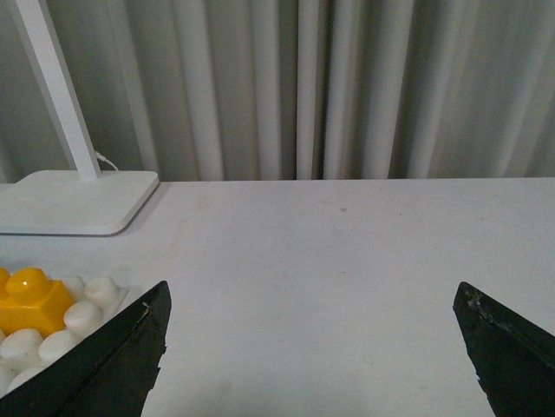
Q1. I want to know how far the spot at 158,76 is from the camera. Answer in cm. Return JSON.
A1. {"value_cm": 52.4}

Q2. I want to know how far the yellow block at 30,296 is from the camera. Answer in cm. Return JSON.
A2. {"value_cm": 25.4}

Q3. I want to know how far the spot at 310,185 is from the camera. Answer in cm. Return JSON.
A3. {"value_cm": 53.9}

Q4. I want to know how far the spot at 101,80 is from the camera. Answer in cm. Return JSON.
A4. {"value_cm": 53.2}

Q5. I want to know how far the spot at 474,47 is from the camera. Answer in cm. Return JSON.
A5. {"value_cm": 48.5}

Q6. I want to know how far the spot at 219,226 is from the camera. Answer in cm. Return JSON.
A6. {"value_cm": 44.1}

